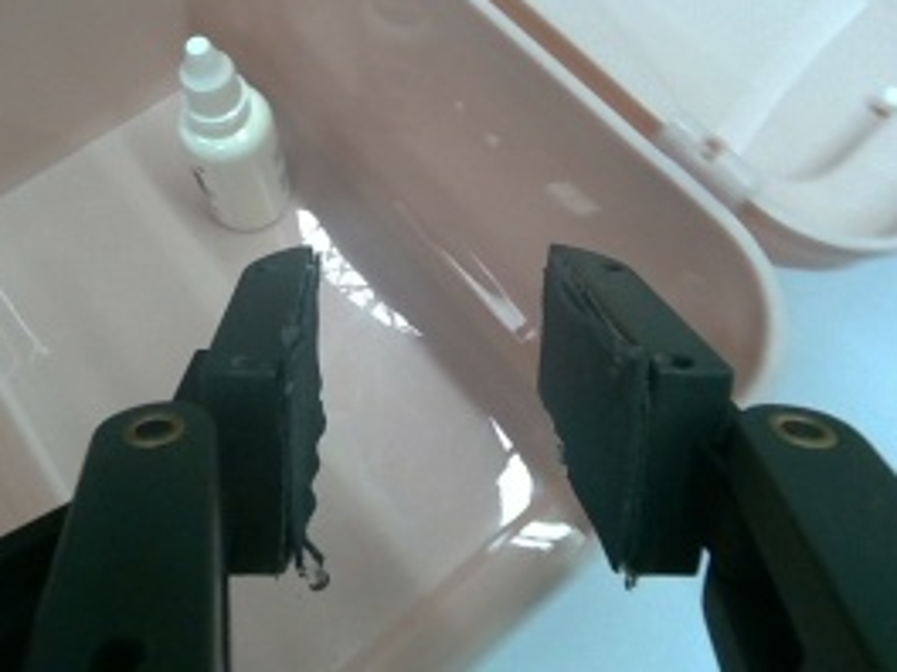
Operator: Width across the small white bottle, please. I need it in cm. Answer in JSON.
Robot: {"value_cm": 2.8}
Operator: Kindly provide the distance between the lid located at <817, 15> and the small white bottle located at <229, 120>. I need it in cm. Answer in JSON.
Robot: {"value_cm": 16.7}
